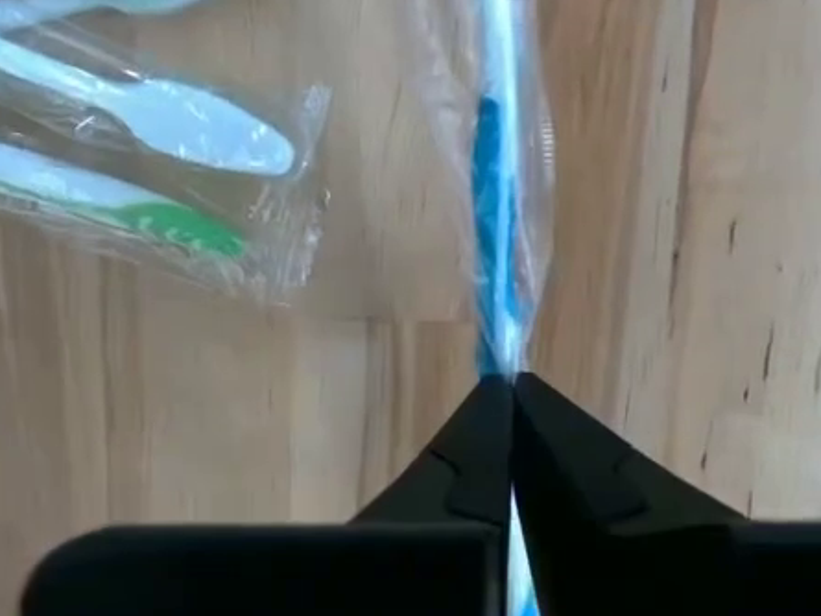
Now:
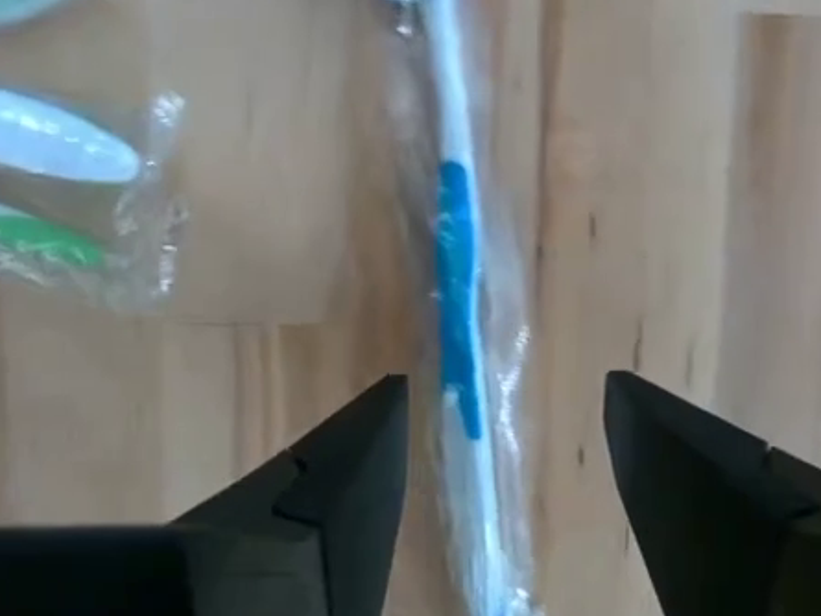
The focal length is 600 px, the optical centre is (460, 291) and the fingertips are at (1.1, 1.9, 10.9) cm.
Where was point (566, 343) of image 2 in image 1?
[698, 348]
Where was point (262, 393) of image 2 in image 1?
[393, 391]
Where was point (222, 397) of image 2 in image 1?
[352, 394]
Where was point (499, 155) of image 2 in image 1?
[643, 157]
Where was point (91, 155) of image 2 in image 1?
[250, 147]
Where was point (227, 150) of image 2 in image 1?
[373, 144]
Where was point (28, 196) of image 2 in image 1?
[182, 185]
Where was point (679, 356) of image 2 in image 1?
[809, 364]
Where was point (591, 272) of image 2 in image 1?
[727, 277]
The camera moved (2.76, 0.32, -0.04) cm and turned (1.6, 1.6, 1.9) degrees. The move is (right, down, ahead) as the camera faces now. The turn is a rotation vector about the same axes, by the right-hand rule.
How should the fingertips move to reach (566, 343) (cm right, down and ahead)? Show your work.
In image 1: (698, 348)
Lens distortion: small
Without the rotation = (698, 348) rotated by (-1.6, -1.6, -1.9) degrees = (681, 357)
Disparity in x = 681 - 566 = 115 px
Pixels from centre = 681 - 460 = 221 px
Depth = (focal length · move right - pixels from centre · move ahead) / disparity = (600 · 2.76 - 221 · (-0.04)) / 115 = (1656 - (-8.84)) / 115 = 1664.84 / 115 = 14.5 cm
Right of the camera = (x - centre x) · depth / focal length = (566 - 460) · 14.5 / 600 = 2.6 cm
Down from the camera = (y - centre y) · depth / focal length = (343 - 291) · 14.5 / 600 = 1.3 cm
Offset = (right, down, depth) - fingertips = (2.6, 1.3, 14.5) - (1.1, 1.9, 10.9) = (1.5, -0.6, 3.6) cm
Would the fingertips close on that exact spot? no
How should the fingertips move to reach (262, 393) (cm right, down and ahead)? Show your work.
In image 1: (393, 391)
Lens distortion: small
Without the rotation = (393, 391) rotated by (-1.6, -1.6, -1.9) degrees = (379, 411)
Disparity in x = 379 - 262 = 117 px
Pixels from centre = 379 - 460 = -81 px
Depth = (focal length · move right - pixels from centre · move ahead) / disparity = (600 · 2.76 - (-81) · (-0.04)) / 117 = (1656 - 3.24) / 117 = 1652.76 / 117 = 14.1 cm
Right of the camera = (x - centre x) · depth / focal length = (262 - 460) · 14.1 / 600 = -4.7 cm
Down from the camera = (y - centre y) · depth / focal length = (393 - 291) · 14.1 / 600 = 2.4 cm
Offset = (right, down, depth) - fingertips = (-4.7, 2.4, 14.1) - (1.1, 1.9, 10.9) = (-5.8, 0.5, 3.2) cm
Would the fingertips close on that exact spot? no
